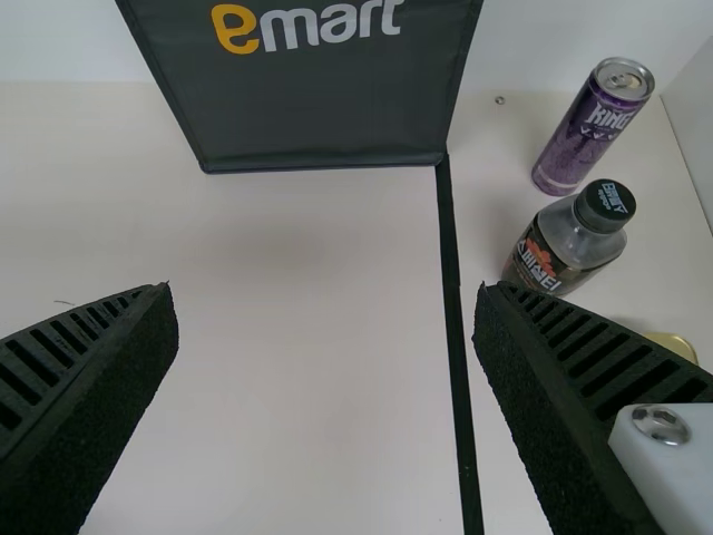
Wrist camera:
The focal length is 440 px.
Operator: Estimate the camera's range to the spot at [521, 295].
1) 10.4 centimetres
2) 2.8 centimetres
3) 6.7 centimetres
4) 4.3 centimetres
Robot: 1) 10.4 centimetres
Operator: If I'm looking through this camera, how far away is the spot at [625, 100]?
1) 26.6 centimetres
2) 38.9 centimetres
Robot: 2) 38.9 centimetres
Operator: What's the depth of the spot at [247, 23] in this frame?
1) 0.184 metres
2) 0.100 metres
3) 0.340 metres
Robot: 3) 0.340 metres
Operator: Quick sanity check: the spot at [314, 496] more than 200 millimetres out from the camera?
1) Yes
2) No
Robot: 1) Yes
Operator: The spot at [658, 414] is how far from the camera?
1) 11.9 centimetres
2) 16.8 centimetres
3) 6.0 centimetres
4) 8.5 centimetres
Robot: 3) 6.0 centimetres
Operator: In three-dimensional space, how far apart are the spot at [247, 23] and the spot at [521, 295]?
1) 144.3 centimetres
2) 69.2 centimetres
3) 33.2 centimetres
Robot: 3) 33.2 centimetres
